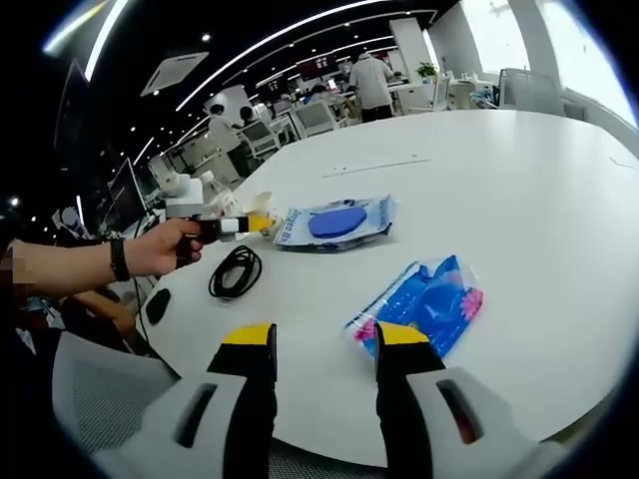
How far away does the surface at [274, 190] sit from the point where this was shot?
64.2 cm
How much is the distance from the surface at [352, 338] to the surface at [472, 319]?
13.3 cm
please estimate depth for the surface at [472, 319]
16.6 cm
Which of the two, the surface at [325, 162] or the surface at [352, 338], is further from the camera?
the surface at [325, 162]
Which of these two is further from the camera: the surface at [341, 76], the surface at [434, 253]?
the surface at [341, 76]
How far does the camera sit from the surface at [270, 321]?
26.6 cm
